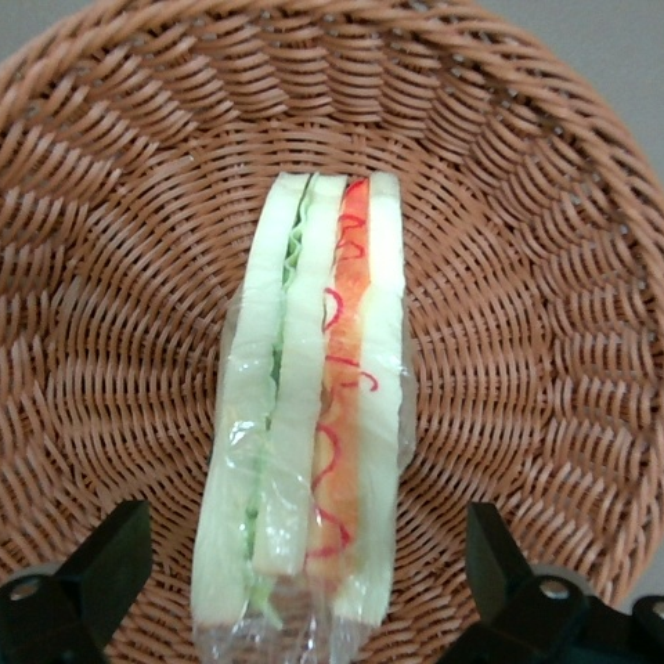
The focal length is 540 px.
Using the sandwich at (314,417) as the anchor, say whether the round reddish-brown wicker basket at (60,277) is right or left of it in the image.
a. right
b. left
b. left
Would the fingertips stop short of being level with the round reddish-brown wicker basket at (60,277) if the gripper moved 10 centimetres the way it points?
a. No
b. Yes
a. No
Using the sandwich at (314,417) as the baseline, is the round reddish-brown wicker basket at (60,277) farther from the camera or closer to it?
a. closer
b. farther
b. farther
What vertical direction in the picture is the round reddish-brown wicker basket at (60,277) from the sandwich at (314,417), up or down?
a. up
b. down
a. up
